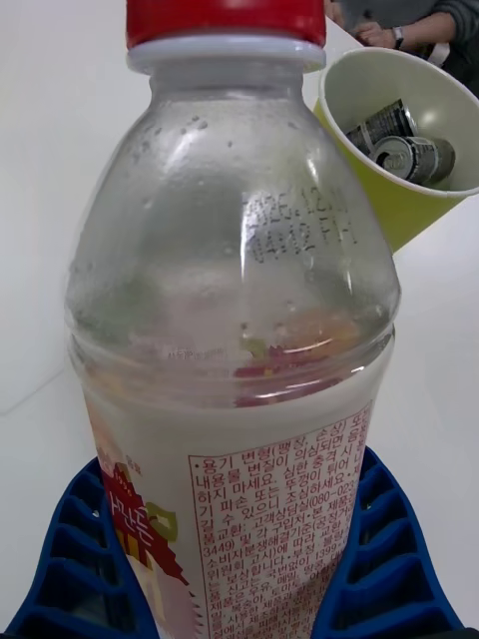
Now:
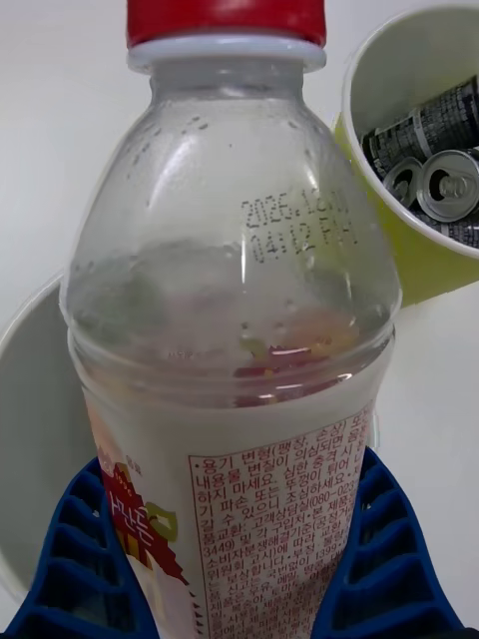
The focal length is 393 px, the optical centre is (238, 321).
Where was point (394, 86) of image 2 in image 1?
[346, 103]
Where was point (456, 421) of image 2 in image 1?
[409, 370]
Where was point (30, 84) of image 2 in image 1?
[46, 99]
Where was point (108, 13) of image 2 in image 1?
[112, 55]
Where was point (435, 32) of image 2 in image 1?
[372, 67]
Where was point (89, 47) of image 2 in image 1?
[96, 77]
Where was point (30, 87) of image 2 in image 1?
[46, 101]
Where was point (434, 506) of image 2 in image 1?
[399, 437]
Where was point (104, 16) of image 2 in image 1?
[109, 57]
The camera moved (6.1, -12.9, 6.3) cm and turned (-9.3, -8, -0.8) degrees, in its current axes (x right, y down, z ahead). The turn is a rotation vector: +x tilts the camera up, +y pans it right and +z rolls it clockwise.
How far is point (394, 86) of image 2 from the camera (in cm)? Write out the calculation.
Match in image 1: (346, 103)
Lens distortion: small
Corrected for the turn = (346, 103) rotated by (9.3, 8, 0.8) degrees = (429, -3)
Shift in y = -3 - 86 = -89 px
Pixels from centre = -3 - 321 = -324 px
Depth = (focal length * move down - pixels from centre * move ahead) / shift = (393 * (-12.9) - (-324) * 6.3) / (-89) = (-5069.7 - (-2041.2)) / (-89) = -3028.5 / (-89) = 34.0 cm
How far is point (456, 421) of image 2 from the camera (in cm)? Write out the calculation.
Match in image 1: (409, 370)
Lens distortion: small
Corrected for the turn = (409, 370) rotated by (9.3, 8, 0.8) degrees = (477, 310)
Shift in y = 310 - 421 = -111 px
Pixels from centre = 310 - 321 = -11 px
Depth = (focal length * move down - pixels from centre * move ahead) / shift = (393 * (-12.9) - (-11) * 6.3) / (-111) = (-5069.7 - (-69.3)) / (-111) = -5000.4 / (-111) = 45.0 cm
